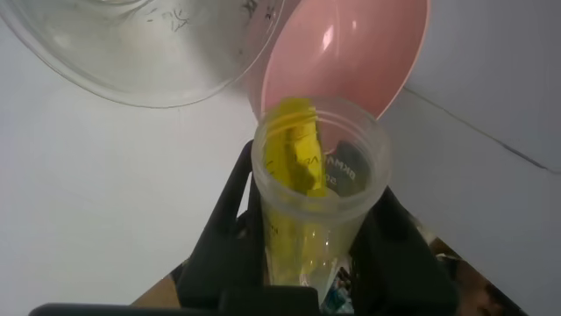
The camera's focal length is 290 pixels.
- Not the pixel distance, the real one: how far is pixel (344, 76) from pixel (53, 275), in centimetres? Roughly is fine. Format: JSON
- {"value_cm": 33}
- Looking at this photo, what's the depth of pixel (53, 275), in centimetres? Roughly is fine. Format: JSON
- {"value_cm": 26}
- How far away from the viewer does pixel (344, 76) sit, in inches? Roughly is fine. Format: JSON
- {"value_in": 11}
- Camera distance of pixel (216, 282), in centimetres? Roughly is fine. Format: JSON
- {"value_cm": 7}
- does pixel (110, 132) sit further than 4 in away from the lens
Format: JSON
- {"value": true}
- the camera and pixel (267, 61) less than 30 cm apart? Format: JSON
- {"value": true}
